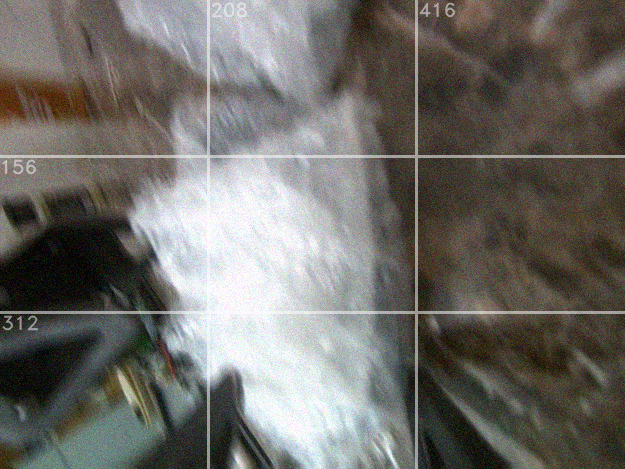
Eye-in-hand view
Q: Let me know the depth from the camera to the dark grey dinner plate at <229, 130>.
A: approx. 10.6 cm
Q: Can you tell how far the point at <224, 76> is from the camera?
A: approx. 10.3 cm
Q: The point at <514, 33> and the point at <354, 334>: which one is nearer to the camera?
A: the point at <514, 33>
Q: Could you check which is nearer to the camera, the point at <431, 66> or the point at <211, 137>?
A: the point at <431, 66>
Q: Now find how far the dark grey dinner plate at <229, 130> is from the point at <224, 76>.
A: approx. 1.9 cm
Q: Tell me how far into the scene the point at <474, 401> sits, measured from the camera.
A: approx. 8.8 cm
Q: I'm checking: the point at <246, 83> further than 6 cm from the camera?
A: yep
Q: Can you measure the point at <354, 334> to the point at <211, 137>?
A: approx. 9.3 cm
